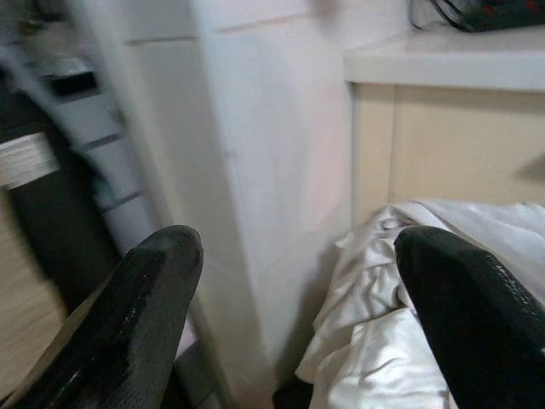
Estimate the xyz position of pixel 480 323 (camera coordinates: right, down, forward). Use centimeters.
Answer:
(3.9, 2.2, 6.5)

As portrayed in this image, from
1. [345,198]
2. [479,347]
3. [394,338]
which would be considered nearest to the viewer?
[479,347]

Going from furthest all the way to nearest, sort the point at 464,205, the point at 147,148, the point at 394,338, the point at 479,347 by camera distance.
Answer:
the point at 147,148 → the point at 464,205 → the point at 394,338 → the point at 479,347

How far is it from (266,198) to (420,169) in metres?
0.225

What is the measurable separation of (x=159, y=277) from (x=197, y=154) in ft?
1.003

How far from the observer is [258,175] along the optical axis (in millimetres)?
384

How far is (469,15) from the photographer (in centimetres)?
49.2

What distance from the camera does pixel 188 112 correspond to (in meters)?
0.333

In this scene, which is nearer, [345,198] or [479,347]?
[479,347]

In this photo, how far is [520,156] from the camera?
38.8 cm

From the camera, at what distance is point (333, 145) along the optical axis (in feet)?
1.597

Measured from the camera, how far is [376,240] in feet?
1.066

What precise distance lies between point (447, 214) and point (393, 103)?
183 millimetres

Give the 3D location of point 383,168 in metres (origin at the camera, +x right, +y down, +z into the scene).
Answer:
(0.163, -0.055, 0.513)

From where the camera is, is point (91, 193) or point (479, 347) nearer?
point (479, 347)

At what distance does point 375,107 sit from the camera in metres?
0.473

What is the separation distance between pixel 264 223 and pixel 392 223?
0.148m

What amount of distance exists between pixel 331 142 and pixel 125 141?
10.60 inches

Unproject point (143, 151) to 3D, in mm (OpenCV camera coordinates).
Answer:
(-159, -66, 421)

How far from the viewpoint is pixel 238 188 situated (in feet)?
1.204

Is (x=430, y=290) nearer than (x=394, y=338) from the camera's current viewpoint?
Yes

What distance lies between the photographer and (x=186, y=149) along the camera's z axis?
0.372m

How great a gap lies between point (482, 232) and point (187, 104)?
11.62 inches
